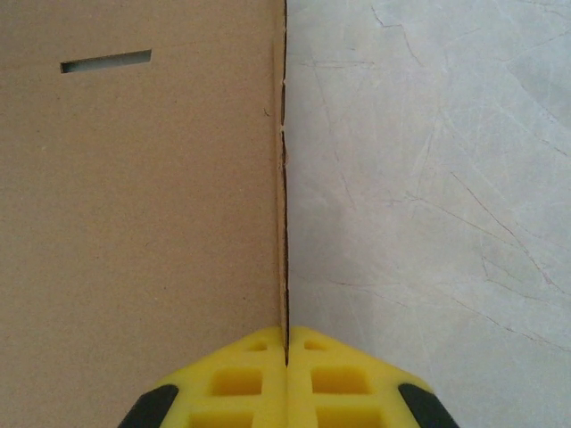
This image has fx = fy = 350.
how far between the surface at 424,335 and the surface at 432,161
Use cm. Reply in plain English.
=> Just about 6.7 cm.
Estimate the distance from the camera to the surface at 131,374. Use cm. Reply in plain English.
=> Roughly 13.3 cm from the viewpoint.
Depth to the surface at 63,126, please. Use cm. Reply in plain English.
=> About 14.3 cm from the camera.
